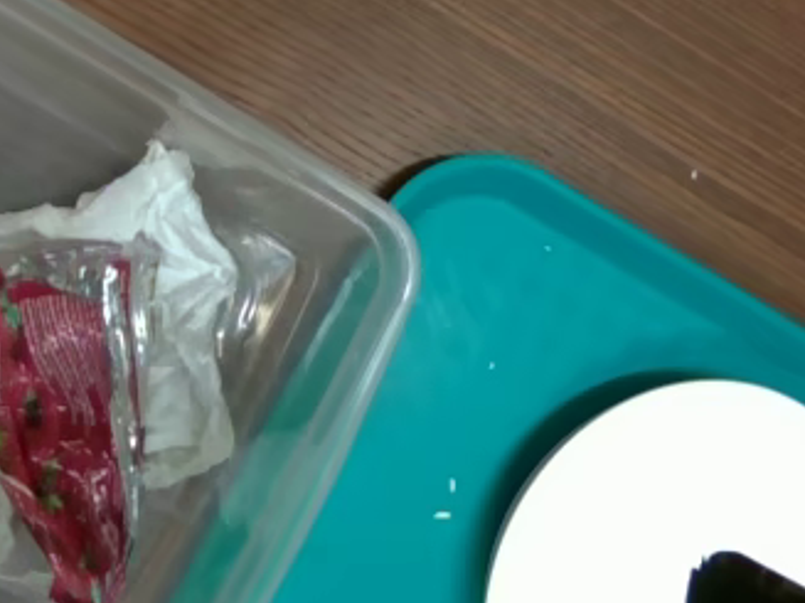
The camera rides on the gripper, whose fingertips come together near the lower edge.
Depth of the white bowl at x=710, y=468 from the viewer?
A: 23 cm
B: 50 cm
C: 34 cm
C
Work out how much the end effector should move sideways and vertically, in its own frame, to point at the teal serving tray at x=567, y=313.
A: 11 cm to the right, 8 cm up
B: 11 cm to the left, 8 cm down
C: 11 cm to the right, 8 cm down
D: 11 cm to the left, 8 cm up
C
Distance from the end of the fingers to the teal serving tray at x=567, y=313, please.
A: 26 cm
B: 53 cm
A
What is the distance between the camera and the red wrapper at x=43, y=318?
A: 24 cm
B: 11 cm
A
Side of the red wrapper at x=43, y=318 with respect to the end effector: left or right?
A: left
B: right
A
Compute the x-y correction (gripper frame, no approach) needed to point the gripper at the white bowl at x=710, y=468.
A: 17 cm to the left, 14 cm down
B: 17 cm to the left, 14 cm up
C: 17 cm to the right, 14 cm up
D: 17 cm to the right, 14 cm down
D
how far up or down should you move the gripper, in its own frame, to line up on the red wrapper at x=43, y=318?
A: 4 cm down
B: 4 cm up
A
